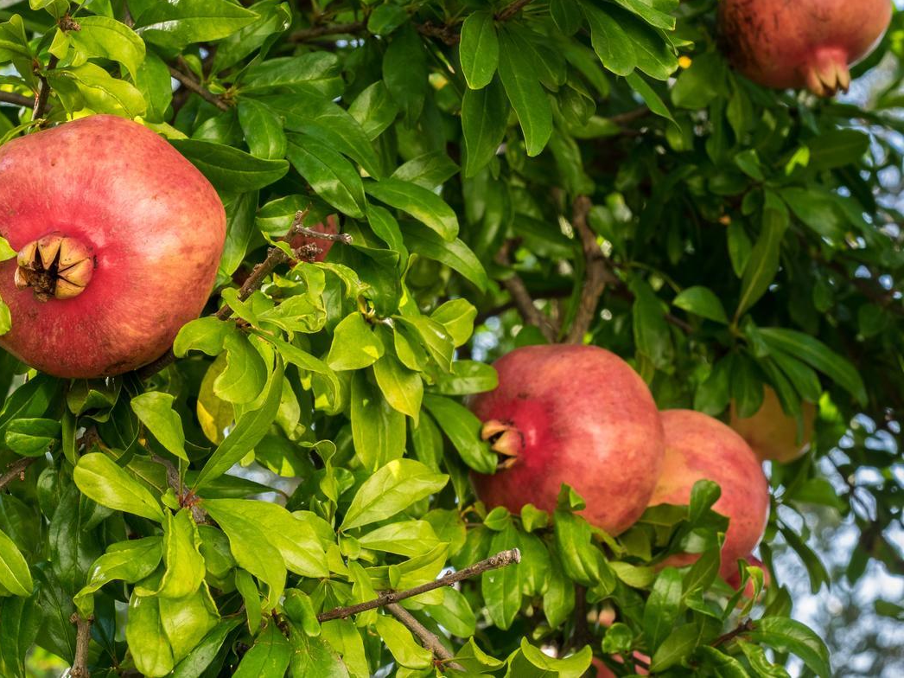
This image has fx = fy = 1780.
Depth check: is the green leaf at pixel (525,93) in front of the thin twig at pixel (427,588) from the camera's point of view?

nope

Depth check: is the large red pomegranate at pixel (96,244) in front of the spot at pixel (547,402) from the camera's point of view?

yep

Depth check: is the spot at pixel (560,553) in front of the spot at pixel (847,3) from the camera's point of view?

yep

In this picture, how far from the camera is the spot at pixel (538,497) in inches?

34.4 inches

how far apart the large red pomegranate at pixel (96,244) and the green leaf at pixel (525,93)
Measure in inches.

8.1 inches

Between the thin twig at pixel (427,588) and the spot at pixel (847,3), how far is it in inches?

21.2 inches

Roughly how far is the spot at pixel (547,402) from the spot at pixel (560,553) in the actual scene in inches?

3.3 inches

